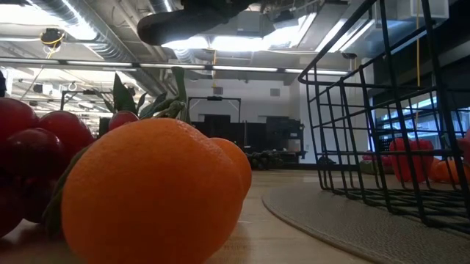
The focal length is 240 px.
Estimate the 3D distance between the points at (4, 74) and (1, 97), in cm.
4.0
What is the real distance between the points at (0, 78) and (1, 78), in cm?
0.3
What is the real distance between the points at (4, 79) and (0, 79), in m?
0.006
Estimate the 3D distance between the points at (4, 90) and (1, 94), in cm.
1.0
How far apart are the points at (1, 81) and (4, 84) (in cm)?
0.5
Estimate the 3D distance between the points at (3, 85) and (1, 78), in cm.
1.1
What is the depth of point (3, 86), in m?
0.398
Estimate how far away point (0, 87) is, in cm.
39.2
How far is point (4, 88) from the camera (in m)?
0.400
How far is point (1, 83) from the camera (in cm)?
39.7
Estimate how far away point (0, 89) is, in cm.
39.2
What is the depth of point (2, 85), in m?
0.398
